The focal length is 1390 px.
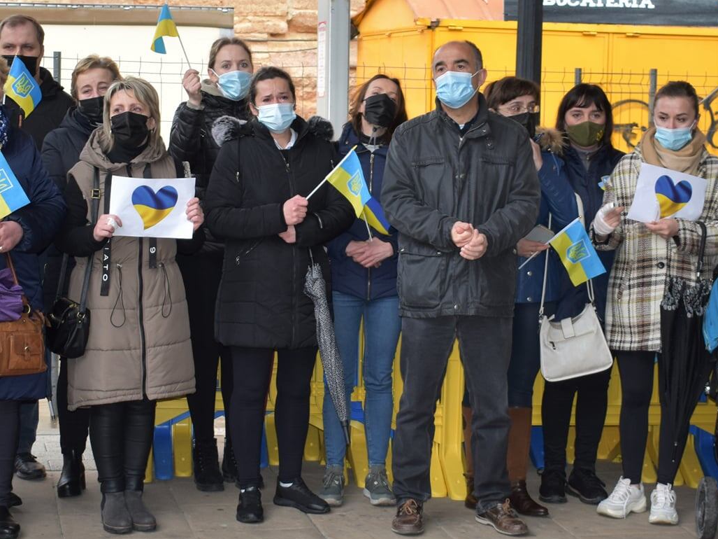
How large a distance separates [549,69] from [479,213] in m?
8.32

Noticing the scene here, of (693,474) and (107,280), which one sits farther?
(693,474)

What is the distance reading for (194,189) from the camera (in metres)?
5.89

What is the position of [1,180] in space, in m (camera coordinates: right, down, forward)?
(-1.38, -0.34, 5.33)

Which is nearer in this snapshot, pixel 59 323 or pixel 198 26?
pixel 59 323

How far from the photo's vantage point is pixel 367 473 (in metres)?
6.61

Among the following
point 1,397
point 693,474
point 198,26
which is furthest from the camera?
point 198,26

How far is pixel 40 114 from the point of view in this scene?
6.84 meters

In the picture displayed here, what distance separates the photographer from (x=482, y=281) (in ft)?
19.1

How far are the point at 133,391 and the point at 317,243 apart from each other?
101 centimetres

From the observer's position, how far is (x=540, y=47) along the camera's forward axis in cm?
725

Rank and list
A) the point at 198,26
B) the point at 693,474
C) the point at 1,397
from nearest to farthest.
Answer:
1. the point at 1,397
2. the point at 693,474
3. the point at 198,26

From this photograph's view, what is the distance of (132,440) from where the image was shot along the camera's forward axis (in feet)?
19.5

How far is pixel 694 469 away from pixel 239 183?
275 centimetres

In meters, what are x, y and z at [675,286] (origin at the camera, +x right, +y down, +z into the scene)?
(1.37, 0.07, 6.11)

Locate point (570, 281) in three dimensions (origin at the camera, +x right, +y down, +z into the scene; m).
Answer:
(0.94, 0.05, 6.20)

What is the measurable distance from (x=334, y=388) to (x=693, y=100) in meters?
2.04

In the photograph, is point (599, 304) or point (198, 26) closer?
point (599, 304)

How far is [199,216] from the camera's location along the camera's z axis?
5.78 metres

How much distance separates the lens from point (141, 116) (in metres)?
5.79

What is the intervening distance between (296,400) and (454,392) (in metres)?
0.82

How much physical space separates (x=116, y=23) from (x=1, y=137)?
7.08m

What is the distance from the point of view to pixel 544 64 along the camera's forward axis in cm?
1378
